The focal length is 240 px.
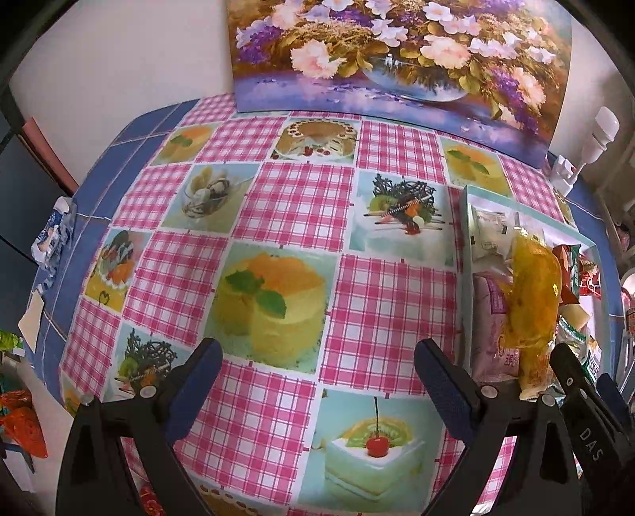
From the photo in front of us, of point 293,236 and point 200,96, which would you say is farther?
point 200,96

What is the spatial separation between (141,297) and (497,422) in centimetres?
32.6

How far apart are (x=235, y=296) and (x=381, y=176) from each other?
0.223 metres

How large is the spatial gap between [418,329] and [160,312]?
0.267 meters

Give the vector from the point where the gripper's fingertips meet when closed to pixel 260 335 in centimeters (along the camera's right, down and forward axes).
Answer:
(-5.2, 2.3, 8.3)

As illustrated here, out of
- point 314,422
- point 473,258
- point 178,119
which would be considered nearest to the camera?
point 314,422

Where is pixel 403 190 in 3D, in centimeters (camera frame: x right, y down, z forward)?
(10.5, -10.0, 27.2)

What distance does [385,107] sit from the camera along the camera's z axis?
32.0 cm

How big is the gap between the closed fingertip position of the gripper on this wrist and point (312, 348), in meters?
0.083

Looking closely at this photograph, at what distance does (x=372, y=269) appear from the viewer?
233 millimetres

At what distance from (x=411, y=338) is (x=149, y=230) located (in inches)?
13.68

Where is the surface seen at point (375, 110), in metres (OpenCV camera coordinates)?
(0.097, -0.267, 0.328)

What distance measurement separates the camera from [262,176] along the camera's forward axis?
0.968 ft

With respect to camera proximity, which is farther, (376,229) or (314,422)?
(376,229)

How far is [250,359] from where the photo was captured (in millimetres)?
205

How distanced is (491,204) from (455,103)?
18.8cm

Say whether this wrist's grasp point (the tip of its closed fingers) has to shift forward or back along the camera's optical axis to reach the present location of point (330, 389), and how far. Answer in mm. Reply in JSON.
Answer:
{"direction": "forward", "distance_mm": 60}

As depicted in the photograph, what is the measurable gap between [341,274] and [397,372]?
0.106m

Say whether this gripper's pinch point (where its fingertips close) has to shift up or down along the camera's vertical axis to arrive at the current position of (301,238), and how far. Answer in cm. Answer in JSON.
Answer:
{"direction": "up", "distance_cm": 7.1}

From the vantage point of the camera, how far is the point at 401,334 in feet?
0.674

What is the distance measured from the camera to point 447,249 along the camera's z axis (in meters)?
0.236

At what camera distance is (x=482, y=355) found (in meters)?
0.161

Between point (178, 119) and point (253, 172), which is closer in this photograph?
point (253, 172)

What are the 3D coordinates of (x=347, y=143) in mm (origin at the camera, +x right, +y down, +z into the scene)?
(45, -185, 311)

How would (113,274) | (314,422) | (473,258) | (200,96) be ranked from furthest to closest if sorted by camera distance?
(200,96)
(113,274)
(473,258)
(314,422)

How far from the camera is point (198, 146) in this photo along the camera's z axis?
0.343 m

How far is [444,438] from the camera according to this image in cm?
16.0
